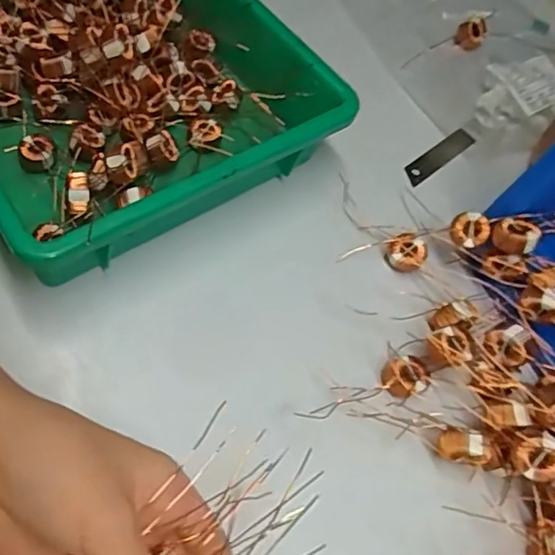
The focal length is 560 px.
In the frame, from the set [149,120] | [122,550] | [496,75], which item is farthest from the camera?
[496,75]

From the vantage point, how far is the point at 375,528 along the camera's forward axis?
1.035ft

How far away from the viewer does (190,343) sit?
0.34 meters

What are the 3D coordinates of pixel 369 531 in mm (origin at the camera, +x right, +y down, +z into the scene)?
(45, 136, 314)

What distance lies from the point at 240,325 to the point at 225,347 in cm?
1.8

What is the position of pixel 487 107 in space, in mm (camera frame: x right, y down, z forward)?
(164, -140, 501)

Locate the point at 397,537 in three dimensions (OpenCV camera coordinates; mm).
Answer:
(60, 139, 317)

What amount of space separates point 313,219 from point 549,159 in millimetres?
141

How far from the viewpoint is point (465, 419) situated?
33.9cm

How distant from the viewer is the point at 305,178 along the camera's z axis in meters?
0.42

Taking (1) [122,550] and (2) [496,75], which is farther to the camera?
(2) [496,75]

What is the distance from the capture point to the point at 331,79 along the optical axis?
382 millimetres

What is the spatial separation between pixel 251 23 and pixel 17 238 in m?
0.24

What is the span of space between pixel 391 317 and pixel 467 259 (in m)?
0.07

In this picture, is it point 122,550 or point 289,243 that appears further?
point 289,243

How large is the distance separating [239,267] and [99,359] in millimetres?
110

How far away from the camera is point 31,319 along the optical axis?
1.038ft

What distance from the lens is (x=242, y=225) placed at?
1.273 ft

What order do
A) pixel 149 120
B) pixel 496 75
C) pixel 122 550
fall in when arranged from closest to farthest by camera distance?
pixel 122 550, pixel 149 120, pixel 496 75

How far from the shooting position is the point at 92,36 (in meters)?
0.35

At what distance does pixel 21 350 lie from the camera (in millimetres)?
308

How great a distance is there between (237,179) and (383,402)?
15.6cm
